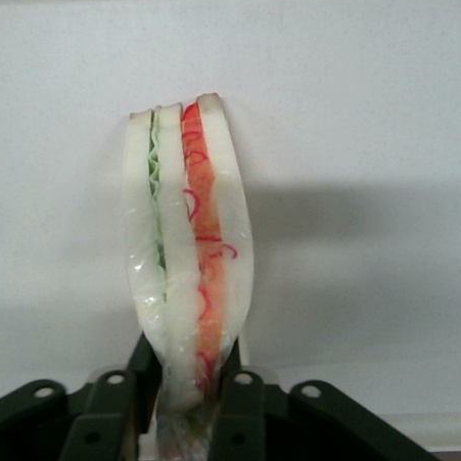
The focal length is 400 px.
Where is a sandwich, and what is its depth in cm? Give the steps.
Location: (189, 236)
Opposite edges: (129, 284), (252, 273)
Apparent span = √((252 − 129)² + (284 − 273)²) = 123 px
True span ≈ 4.3 cm
Distance from the camera = focal length × true span ÷ apparent span = 400 × 4.3 ÷ 123 = 14.0 cm
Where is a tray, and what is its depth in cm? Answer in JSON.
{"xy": [382, 113], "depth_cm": 20.1}
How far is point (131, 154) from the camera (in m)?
0.169
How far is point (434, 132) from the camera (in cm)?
20.3
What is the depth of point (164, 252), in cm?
14.0
